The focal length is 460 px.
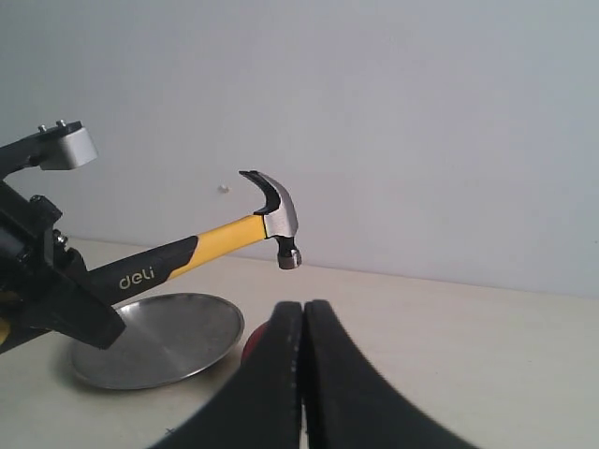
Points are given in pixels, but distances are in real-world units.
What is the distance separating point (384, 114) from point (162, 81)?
0.390 m

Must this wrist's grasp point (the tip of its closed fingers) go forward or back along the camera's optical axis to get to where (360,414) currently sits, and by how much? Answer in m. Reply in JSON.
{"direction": "back", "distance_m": 0.051}

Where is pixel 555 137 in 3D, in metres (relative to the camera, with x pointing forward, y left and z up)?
(0.600, -0.332, 0.089)

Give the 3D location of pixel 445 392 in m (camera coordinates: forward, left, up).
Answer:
(0.463, -0.146, -0.185)

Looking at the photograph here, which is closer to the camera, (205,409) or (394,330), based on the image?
(205,409)

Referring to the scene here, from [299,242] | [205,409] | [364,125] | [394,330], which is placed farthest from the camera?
[299,242]

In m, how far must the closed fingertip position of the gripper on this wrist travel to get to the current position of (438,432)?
0.059

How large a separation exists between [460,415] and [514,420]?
0.153 ft

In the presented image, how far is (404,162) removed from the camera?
2.243 ft

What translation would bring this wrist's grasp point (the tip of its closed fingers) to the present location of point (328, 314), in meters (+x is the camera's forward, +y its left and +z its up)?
(-0.015, -0.005, 0.009)

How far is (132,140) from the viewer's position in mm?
867

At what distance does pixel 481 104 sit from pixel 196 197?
1.666ft

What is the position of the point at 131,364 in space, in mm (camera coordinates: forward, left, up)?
(535, 191, -182)

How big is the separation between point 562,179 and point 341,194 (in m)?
0.307

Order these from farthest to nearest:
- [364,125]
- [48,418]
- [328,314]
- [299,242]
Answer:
[299,242]
[364,125]
[48,418]
[328,314]

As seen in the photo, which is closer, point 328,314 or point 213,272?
point 328,314

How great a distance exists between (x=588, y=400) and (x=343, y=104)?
469 millimetres

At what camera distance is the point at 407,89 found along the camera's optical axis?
651mm

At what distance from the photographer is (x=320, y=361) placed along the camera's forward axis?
0.087 metres

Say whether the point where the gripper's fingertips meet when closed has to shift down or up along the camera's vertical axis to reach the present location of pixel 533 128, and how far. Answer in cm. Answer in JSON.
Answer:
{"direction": "up", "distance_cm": 13.5}

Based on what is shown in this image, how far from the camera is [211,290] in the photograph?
71.8 cm

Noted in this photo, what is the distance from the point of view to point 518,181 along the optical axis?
0.633m

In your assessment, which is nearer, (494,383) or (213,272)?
(494,383)

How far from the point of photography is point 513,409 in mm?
436

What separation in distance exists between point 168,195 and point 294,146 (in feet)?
0.929

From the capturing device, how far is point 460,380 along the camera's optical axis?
0.480 m

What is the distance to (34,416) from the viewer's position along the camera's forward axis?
45.9 centimetres
